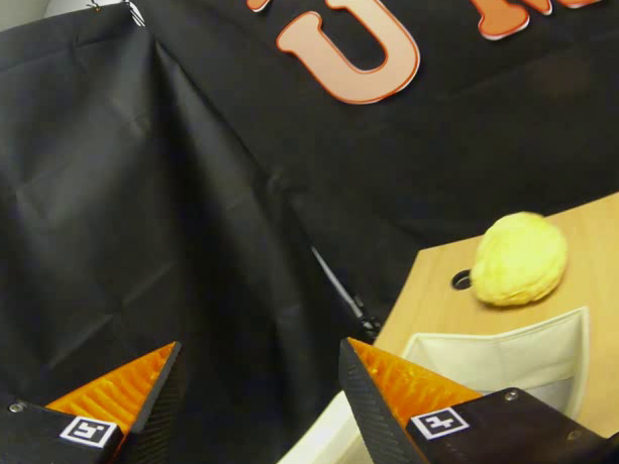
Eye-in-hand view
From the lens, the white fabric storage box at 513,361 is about 28.4 cm away.
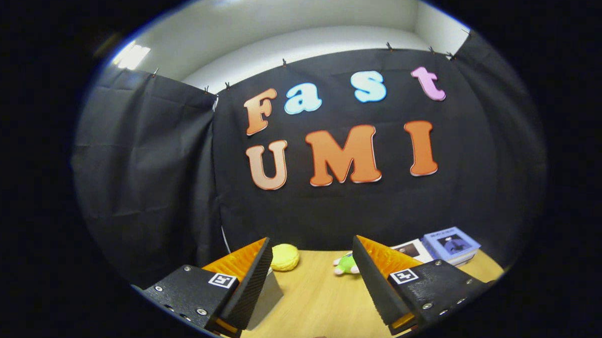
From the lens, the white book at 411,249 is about 44.2 cm away.
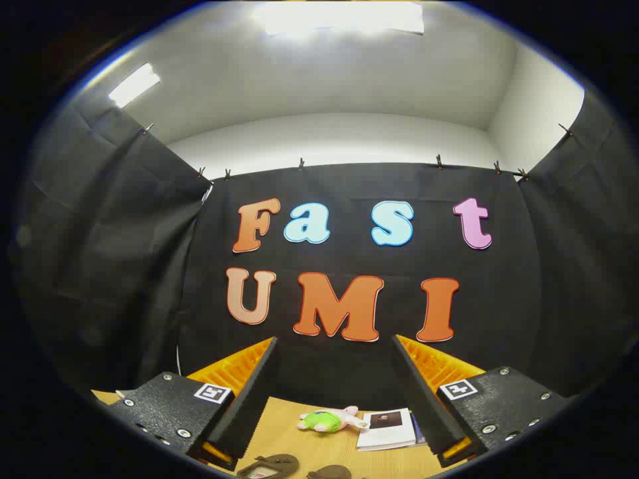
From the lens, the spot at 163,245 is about 96.9 cm away.
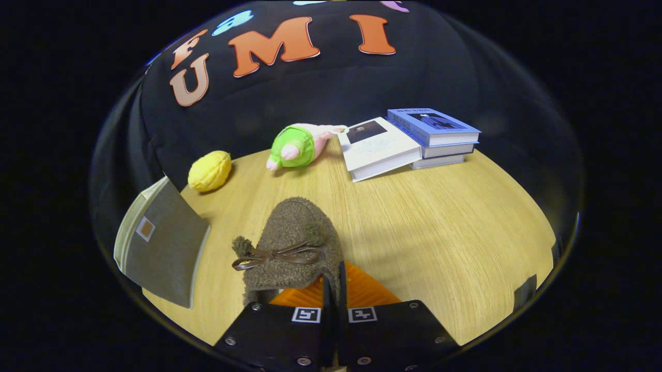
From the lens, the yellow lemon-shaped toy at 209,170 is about 40.9 cm away.
